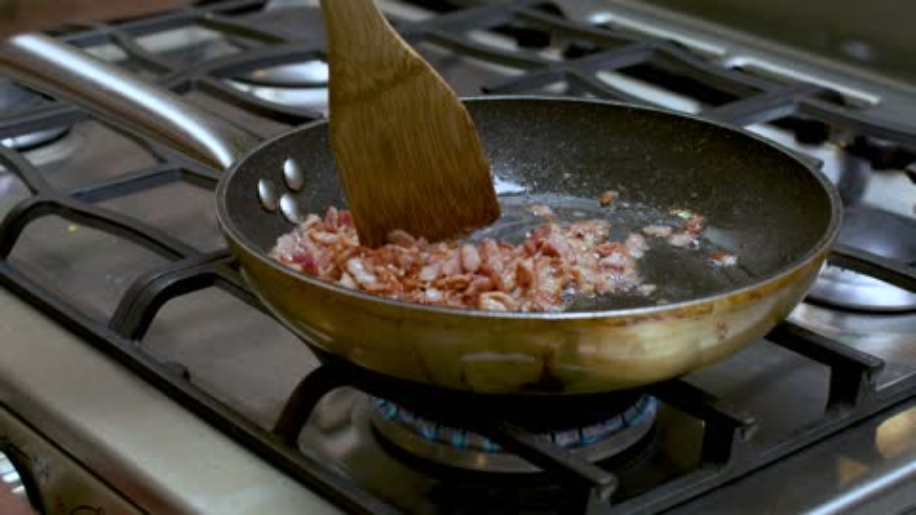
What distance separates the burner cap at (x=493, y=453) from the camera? That's 73.7 cm.
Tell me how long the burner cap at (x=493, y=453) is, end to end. Approximately 9.8 cm.
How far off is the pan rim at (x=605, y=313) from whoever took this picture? 67.8 cm, roughly.
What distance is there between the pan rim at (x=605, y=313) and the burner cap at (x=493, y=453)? I'd say 8.8 cm.
